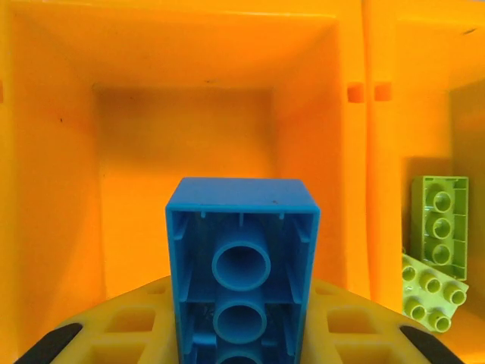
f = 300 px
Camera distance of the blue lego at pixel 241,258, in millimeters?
About 72 mm
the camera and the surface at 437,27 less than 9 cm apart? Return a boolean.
False
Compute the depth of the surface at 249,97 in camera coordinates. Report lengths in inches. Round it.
About 7 in
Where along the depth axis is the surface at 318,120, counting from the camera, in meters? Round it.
About 0.12 m
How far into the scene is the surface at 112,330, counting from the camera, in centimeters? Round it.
About 6 cm
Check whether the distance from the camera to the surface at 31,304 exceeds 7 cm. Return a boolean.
True
